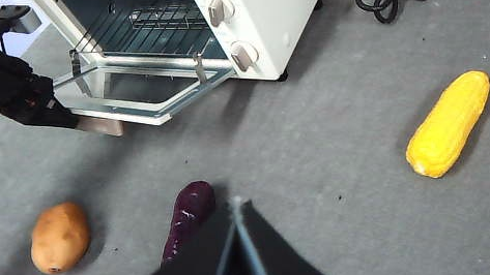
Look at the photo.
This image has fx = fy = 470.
Prompt: Which half of the photo could be discarded by mistake without losing the yellow fruit at (435, 146), right or left?
Response: left

Prompt: If the eggplant were pushed farther away from the gripper in the camera view, which side of the gripper would it end up on, left or right?
Response: left

Prompt: If a tool sweeps the eggplant rightward in the camera image, does the eggplant get closer to the yellow fruit at (435, 146)?
Response: yes

